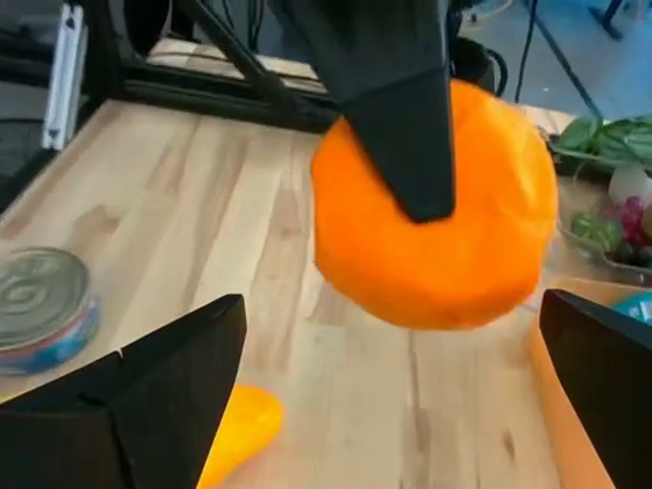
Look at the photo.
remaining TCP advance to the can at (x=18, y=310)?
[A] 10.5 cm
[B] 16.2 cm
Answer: B
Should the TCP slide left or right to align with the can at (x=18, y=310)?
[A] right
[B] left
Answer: B
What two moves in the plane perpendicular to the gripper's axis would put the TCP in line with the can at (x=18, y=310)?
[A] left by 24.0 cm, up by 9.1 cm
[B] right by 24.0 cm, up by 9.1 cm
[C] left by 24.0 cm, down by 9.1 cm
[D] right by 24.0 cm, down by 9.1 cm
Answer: C
